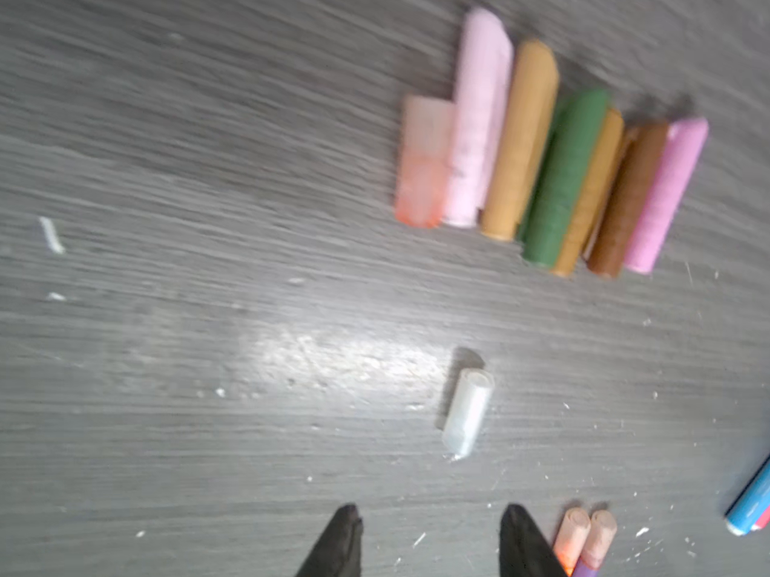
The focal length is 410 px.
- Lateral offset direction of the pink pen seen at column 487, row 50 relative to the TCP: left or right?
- The answer is right.
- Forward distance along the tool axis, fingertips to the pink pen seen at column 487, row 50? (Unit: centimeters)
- Looks like 7.6 centimeters.
